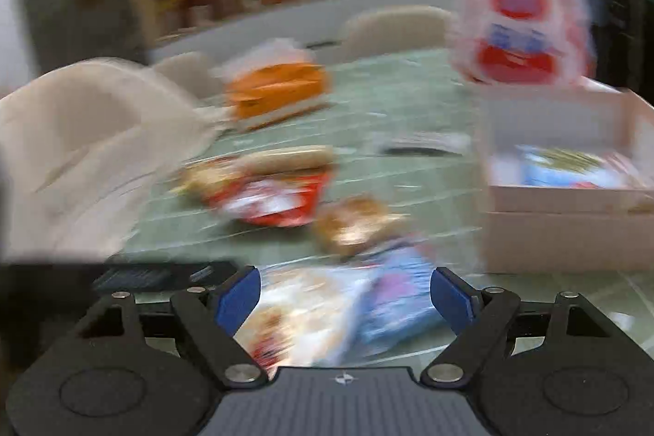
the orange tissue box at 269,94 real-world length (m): 0.155
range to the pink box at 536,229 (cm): 18.3
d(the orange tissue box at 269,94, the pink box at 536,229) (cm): 42.6
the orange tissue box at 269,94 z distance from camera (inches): 19.7
